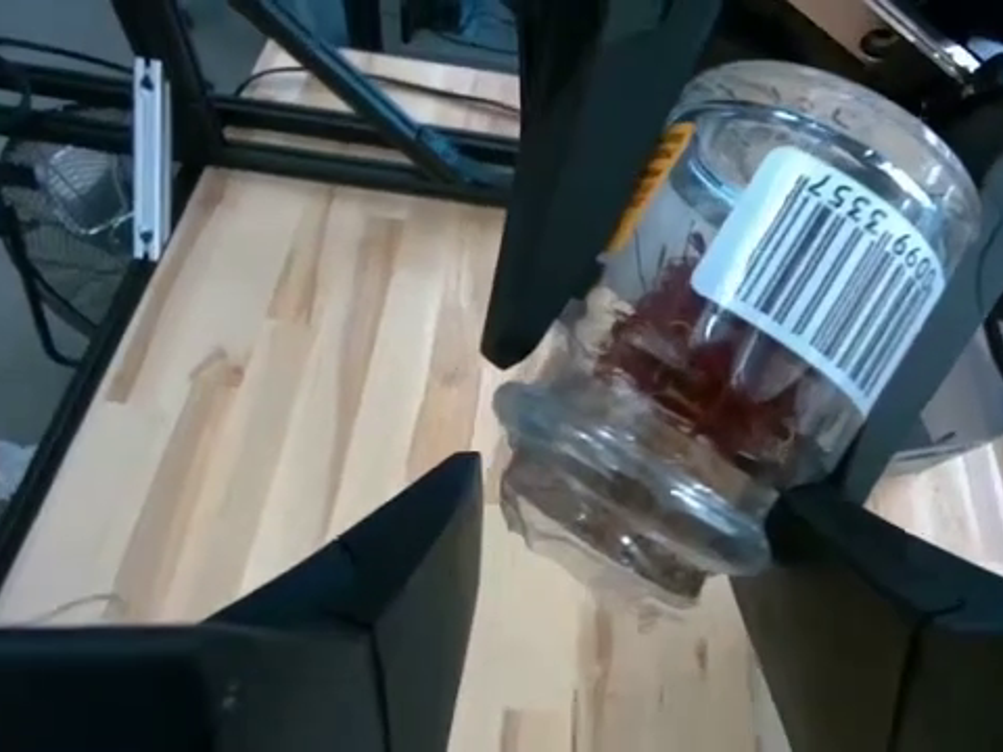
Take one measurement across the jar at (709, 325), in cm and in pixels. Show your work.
Real size ≈ 3.5 cm
Edges: (600, 257), (861, 419)
Apparent size = √((861 - 600)² + (419 - 257)²) = 307 px
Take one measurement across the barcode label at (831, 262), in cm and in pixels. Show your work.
Real size ≈ 1.9 cm
Edges: (777, 339), (879, 196)
Apparent size = √((879 - 777)² + (339 - 196)²) = 176 px
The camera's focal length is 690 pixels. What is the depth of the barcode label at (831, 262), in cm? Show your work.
Distance from the camera = focal length · real size / apparent size = 690 · 1.9 / 176 = 7.4 cm
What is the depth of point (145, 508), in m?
0.455
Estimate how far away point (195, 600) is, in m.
0.430
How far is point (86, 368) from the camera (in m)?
0.500
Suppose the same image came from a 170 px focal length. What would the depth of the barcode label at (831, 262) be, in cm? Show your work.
Distance from the camera = focal length · real size / apparent size = 170 · 1.9 / 176 = 1.8 cm
